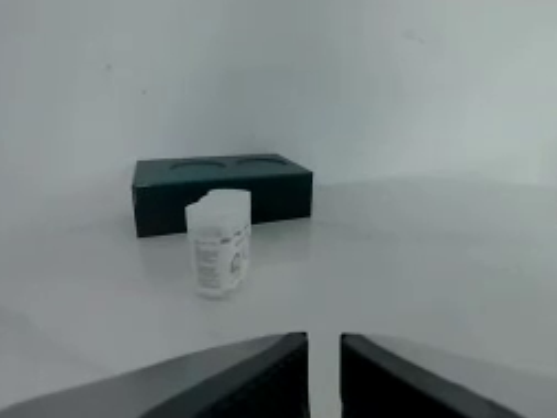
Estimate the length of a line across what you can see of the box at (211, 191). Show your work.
True span ~ 23.4 cm
Opposite edges: (132, 200), (311, 180)
Apparent span = sqrt((311 - 132)**2 + (200 - 180)**2) = 180 px
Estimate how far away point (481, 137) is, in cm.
84.9
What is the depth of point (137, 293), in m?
0.270
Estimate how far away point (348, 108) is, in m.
0.641
